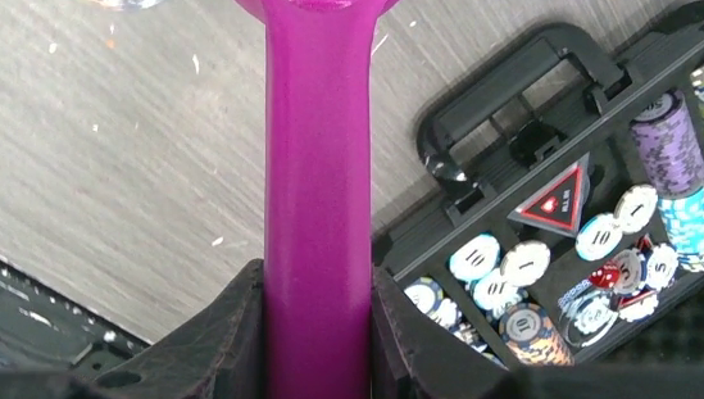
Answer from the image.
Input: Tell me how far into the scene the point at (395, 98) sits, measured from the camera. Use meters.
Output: 0.377 meters.
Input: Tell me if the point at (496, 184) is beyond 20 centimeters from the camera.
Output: Yes
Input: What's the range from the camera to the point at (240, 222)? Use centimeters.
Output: It's roughly 38.4 centimeters from the lens.
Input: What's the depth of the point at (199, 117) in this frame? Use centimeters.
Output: I'd say 34.0 centimeters.
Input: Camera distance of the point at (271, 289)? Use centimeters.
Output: Roughly 11.3 centimeters.
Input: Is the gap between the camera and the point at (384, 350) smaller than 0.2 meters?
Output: Yes
